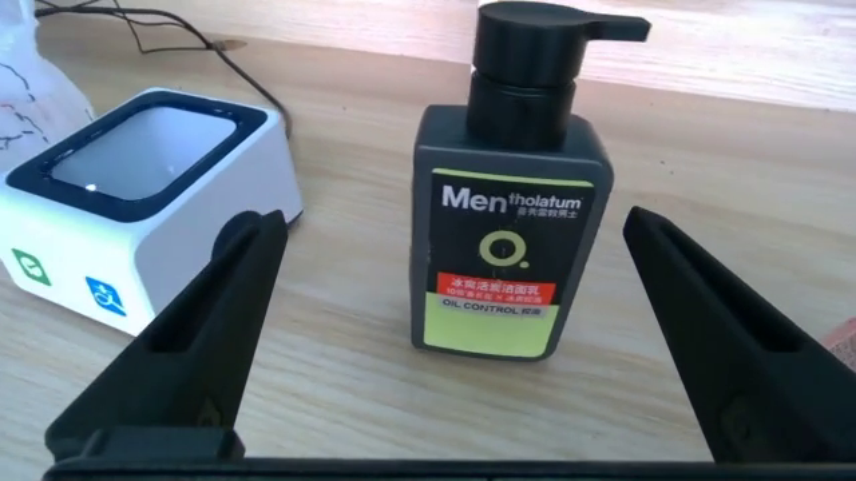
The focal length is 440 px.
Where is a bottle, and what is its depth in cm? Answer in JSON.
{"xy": [512, 169], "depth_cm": 14.7}
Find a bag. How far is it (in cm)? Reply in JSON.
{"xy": [46, 108], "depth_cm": 29.2}
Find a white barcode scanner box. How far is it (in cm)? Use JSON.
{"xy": [121, 205], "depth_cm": 18.8}
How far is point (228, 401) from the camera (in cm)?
8.4
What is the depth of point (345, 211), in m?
0.29
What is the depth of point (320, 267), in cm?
25.4
